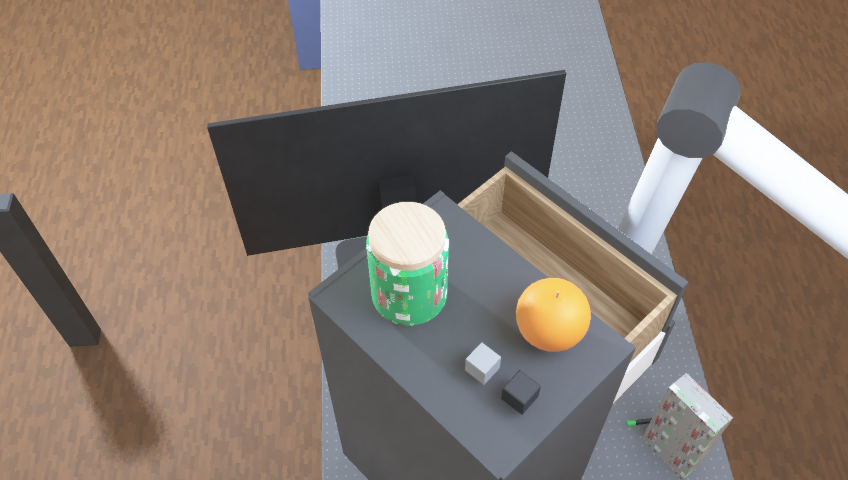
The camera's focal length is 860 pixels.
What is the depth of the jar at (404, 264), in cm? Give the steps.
Actual size ≈ 8.1 cm
Edge pixels: (368, 264), (447, 264)
Apparent size = 447 - 368 = 79 px
Depth = focal length * actual size / apparent size = 860 * 8.1 / 79 = 88.2 cm
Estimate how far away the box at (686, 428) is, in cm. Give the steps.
Actual size ≈ 9.3 cm
Edge pixels: (660, 403), (709, 450)
Apparent size = sqrt((709 - 660)^2 + (450 - 403)^2) = 68 px
Depth = focal length * actual size / apparent size = 860 * 9.3 / 68 = 117.6 cm
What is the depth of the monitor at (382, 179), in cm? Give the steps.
Actual size ≈ 50.9 cm
Edge pixels: (230, 202), (551, 154)
Apparent size = sqrt((551 - 230)^2 + (202 - 154)^2) = 325 px
Depth = focal length * actual size / apparent size = 860 * 50.9 / 325 = 134.7 cm
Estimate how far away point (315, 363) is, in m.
2.365
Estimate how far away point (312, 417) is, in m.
2.275
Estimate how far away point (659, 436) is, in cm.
134.0
